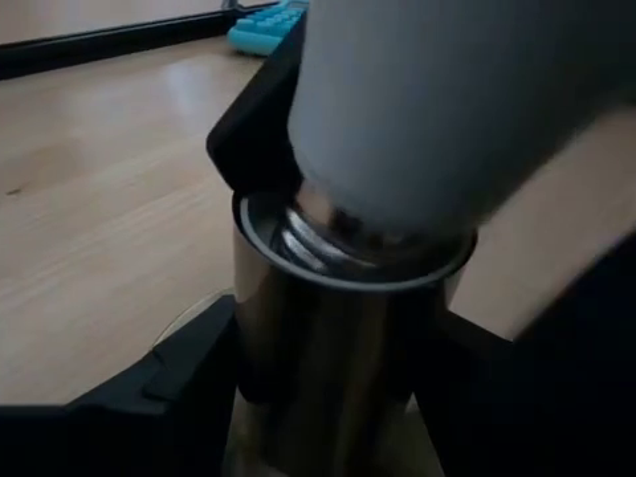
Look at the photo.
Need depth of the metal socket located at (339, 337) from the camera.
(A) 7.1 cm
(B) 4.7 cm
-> (A)
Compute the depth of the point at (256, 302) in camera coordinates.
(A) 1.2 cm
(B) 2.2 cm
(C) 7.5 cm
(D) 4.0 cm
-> (C)
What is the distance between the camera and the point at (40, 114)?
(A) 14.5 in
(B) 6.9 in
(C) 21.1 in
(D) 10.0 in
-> (D)
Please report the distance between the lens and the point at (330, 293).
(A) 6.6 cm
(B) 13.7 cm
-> (A)
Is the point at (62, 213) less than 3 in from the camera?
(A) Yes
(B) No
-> (B)
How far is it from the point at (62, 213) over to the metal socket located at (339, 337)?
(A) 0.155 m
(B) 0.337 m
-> (A)
